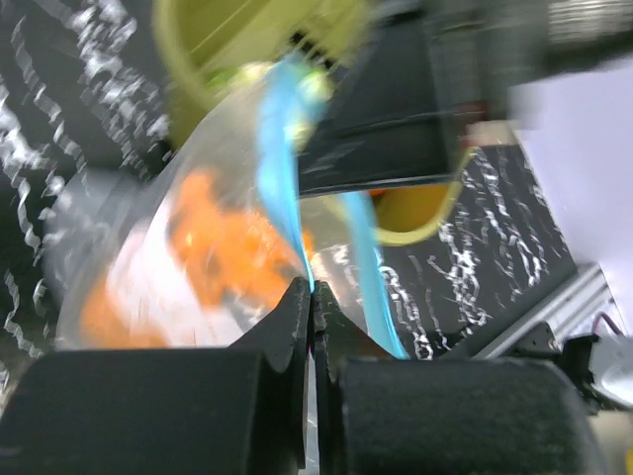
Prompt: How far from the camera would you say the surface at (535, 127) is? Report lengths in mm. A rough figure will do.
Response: 707

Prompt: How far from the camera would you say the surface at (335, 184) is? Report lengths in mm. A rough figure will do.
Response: 166

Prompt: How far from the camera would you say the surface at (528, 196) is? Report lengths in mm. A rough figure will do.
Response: 666

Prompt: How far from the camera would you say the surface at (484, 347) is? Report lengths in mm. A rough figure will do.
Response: 551

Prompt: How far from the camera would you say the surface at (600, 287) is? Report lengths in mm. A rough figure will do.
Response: 711

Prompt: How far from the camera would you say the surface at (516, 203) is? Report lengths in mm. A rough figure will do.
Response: 648

